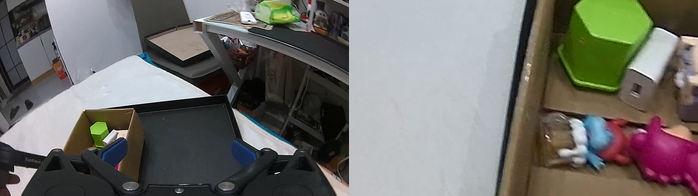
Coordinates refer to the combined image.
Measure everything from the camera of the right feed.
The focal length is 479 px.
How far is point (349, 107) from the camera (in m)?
0.33
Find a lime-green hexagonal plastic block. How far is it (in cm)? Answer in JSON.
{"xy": [607, 44], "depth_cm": 29.0}
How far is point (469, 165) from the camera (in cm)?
31.0
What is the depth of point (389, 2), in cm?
37.6
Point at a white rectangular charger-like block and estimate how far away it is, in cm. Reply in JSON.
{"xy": [650, 73], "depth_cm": 29.8}
